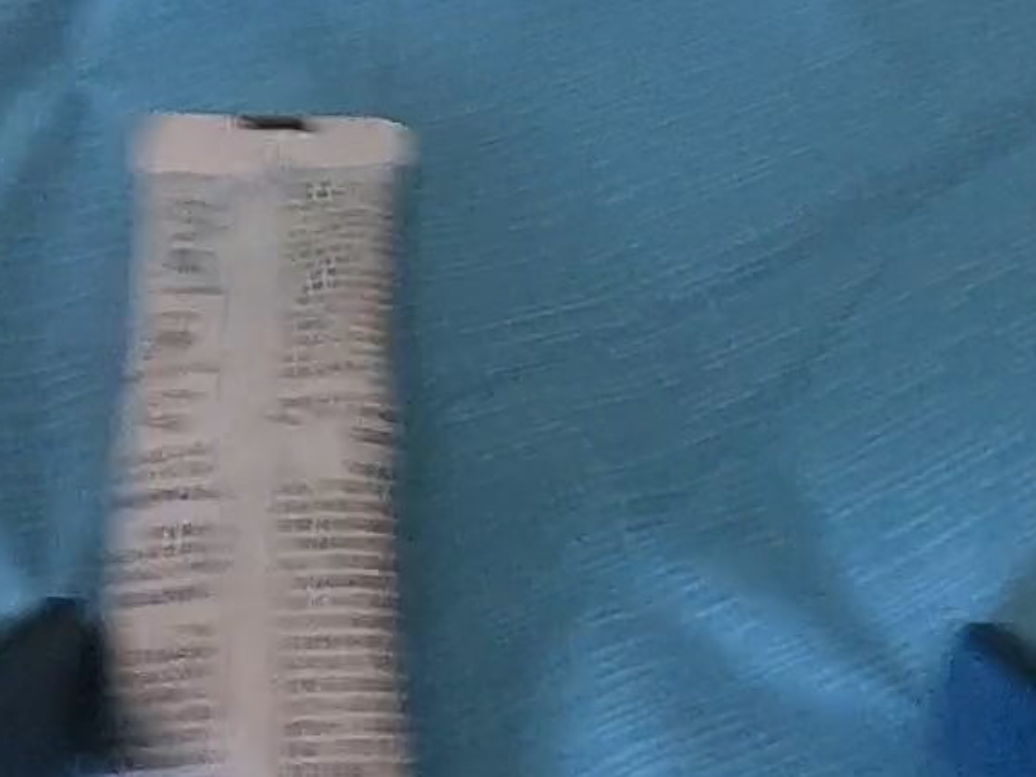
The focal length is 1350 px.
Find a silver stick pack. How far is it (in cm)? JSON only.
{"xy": [269, 475], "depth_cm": 16.3}
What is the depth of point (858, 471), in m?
0.17
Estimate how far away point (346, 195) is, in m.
0.19
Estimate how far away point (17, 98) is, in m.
0.20
